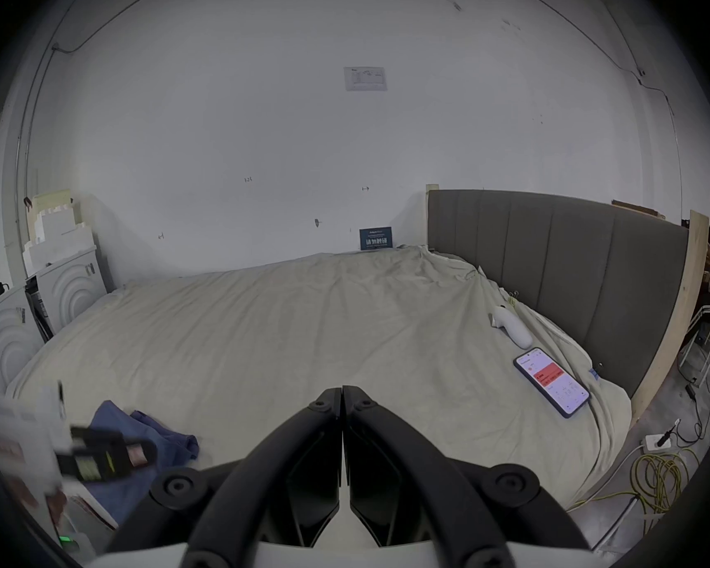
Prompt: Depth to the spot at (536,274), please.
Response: 45.8 centimeters.

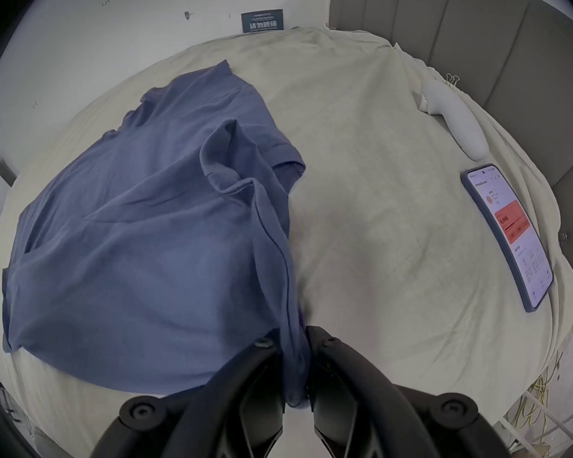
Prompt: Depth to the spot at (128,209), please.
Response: 15.5 centimeters.

